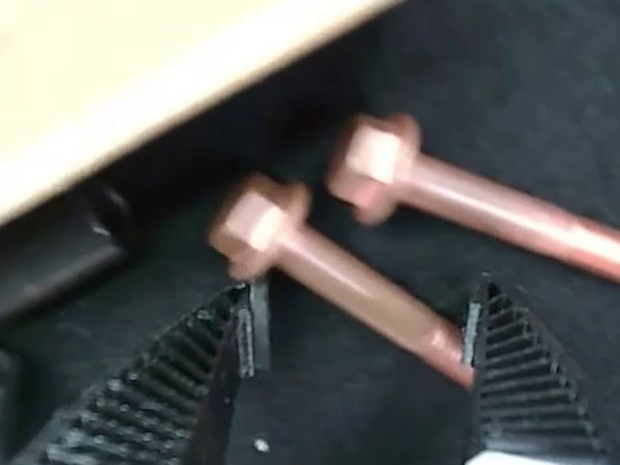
Of the point at (163, 382) and the point at (110, 248), the camera is closer to the point at (163, 382).
As far as I can tell, the point at (453, 403) is 6.0 in from the camera.
Seen from the camera, the point at (221, 358) lies at a depth of 4.3 in.
The straight-line distance between the point at (105, 236) and the point at (463, 240) is 3.1 in.
Looking through the camera, the point at (65, 236) is about 4.8 in away.
The real-world distance between the point at (221, 358) and the point at (110, 248) is approximately 1.3 in.
